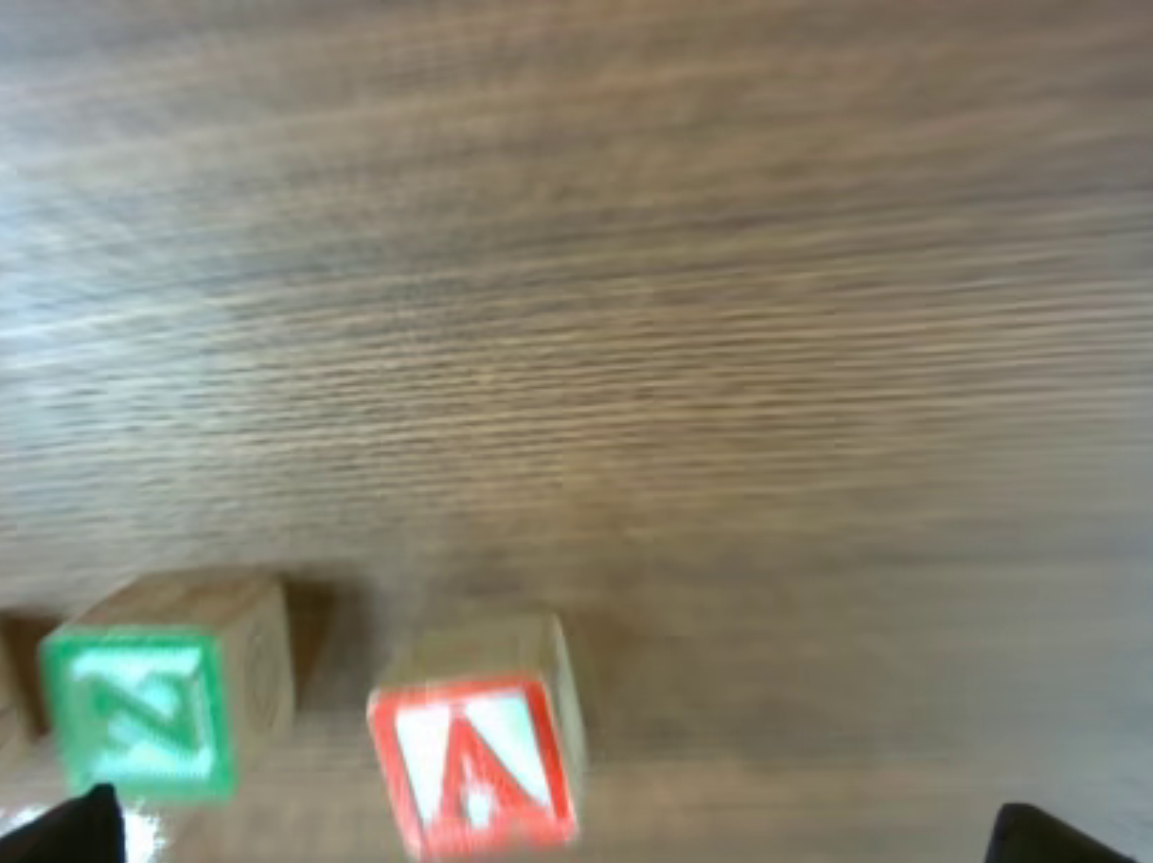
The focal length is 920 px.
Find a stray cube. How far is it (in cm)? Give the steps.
Location: (168, 665)
Opposite edges: (50, 692), (291, 680)
Size in the image = √((291 − 50)² + (692 − 680)²) = 241 px
Actual size ≈ 4.1 cm
Distance from the camera = focal length × actual size ÷ size in the image = 920 × 4.1 ÷ 241 = 15.7 cm
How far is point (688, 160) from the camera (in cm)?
15.2
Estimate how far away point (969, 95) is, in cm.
14.6
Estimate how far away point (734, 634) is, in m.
0.171
